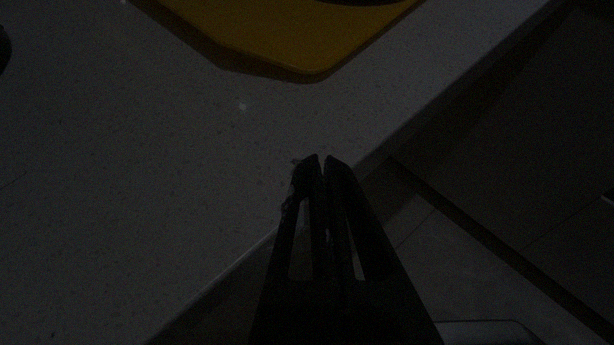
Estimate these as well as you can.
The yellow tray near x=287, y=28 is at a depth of 33 cm.
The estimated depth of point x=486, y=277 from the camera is 107 cm.
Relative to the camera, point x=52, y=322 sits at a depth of 19 cm.
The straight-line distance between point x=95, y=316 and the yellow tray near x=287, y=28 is 27 cm.
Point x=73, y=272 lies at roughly 21 cm from the camera.
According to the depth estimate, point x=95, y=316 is 19 cm from the camera.
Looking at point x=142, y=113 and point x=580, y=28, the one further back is point x=580, y=28.
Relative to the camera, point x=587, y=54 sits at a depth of 62 cm.
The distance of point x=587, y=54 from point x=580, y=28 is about 5 cm.
